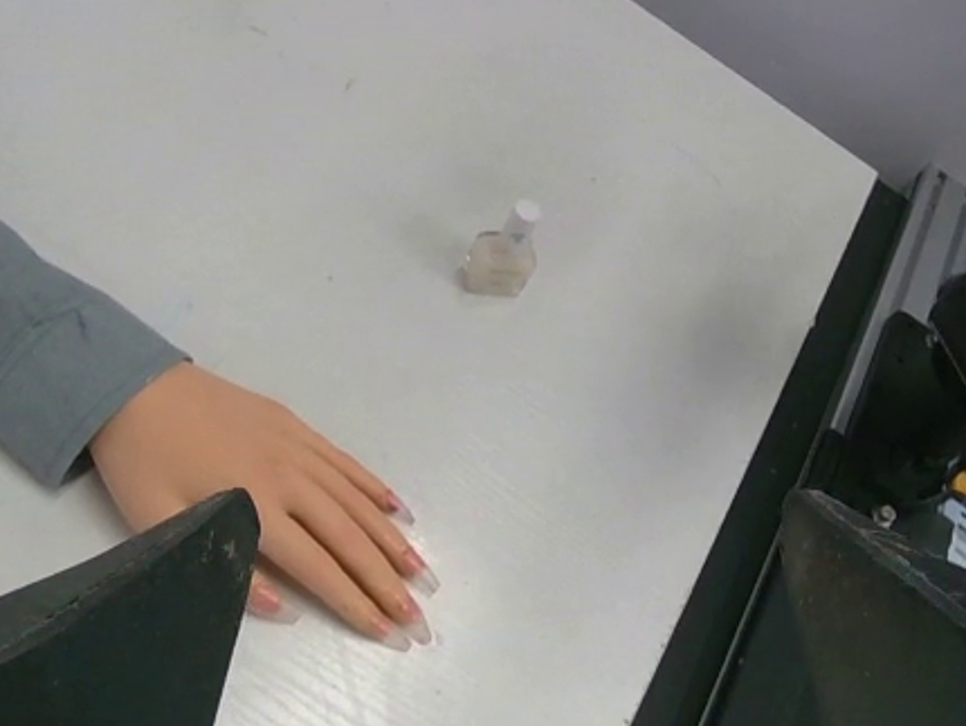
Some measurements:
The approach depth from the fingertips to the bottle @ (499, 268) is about 31.1cm.
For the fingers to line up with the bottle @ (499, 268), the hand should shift 1.4cm to the left.
